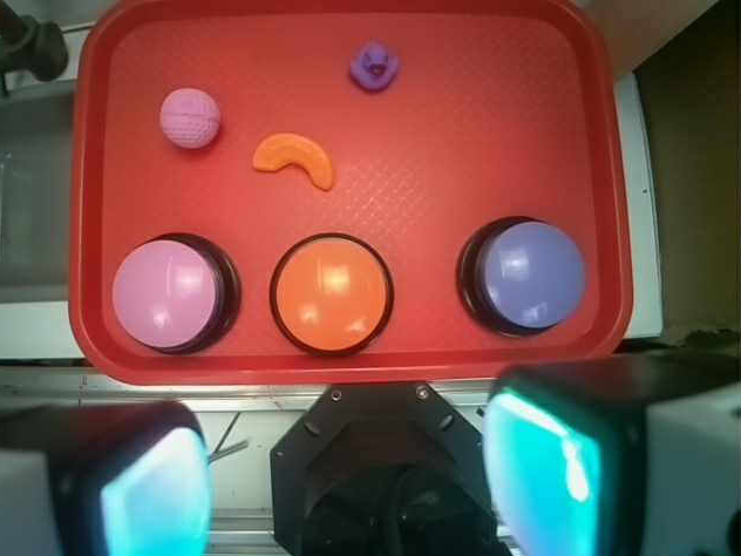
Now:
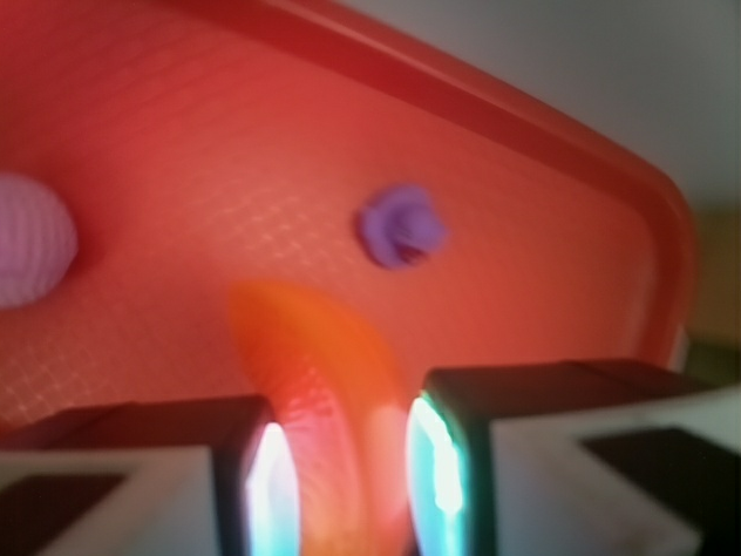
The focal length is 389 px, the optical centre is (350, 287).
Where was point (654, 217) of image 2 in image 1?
[556, 21]
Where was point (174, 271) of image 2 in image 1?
[272, 124]
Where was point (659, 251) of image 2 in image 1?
[573, 42]
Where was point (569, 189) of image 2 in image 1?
[484, 25]
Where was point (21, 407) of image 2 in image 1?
[213, 208]
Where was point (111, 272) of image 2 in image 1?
[244, 131]
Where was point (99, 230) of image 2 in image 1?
[235, 114]
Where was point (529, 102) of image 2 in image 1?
out of view
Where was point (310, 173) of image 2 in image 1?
[326, 61]
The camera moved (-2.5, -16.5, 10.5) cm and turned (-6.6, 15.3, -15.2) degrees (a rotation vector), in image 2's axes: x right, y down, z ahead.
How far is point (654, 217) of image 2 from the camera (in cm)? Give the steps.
Same point in image 1: (556, 21)
Lens distortion: too large to triangulate
Estimated depth ≈ 19.5 cm
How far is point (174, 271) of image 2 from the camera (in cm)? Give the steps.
Same point in image 1: (272, 124)
Lens distortion: small
With the camera's turn undone = (272, 124) rotated by (6.6, -15.3, 15.2) degrees = (208, 20)
Disparity in y = 20 - 271 = -251 px
Pixels from centre = 20 - 287 = -267 px
Depth = (focal length × move down - pixels from centre × move ahead) / disparity = (389 × (-16.5) - (-267) × 10.5) / (-251) = (-6418.5 - (-2803.5)) / (-251) = -3615 / (-251) = 14.4 cm
